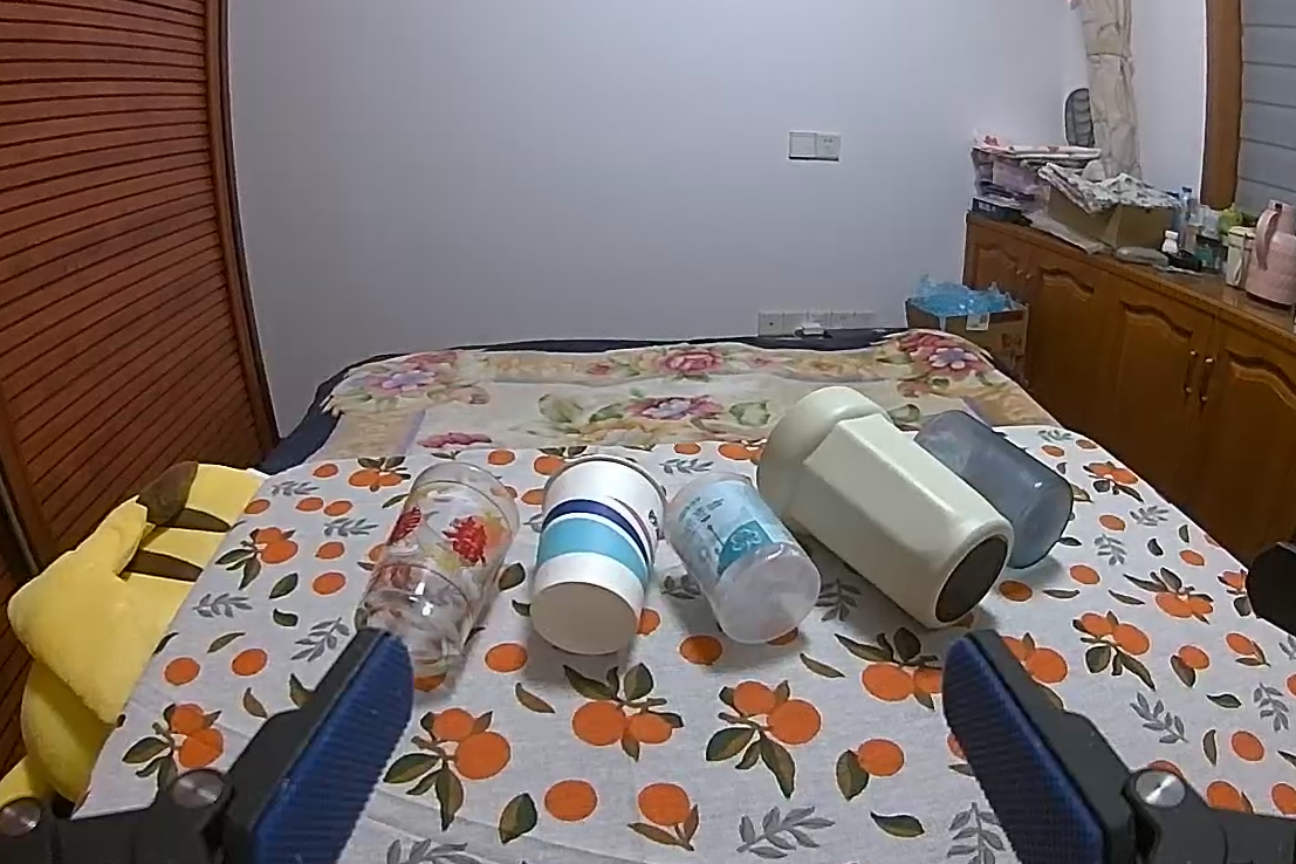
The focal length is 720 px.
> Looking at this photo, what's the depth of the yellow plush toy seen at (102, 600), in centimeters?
42.5 cm or so.
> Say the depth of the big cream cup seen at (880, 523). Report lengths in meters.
About 0.347 m.
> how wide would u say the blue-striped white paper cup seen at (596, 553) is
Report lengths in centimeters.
Probably around 5.7 cm.
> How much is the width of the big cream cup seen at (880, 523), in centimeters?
About 7.4 cm.
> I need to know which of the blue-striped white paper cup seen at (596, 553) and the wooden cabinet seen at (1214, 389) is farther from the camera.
the wooden cabinet
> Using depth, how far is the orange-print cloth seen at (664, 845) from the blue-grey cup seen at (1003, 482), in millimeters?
My estimate is 278 mm.
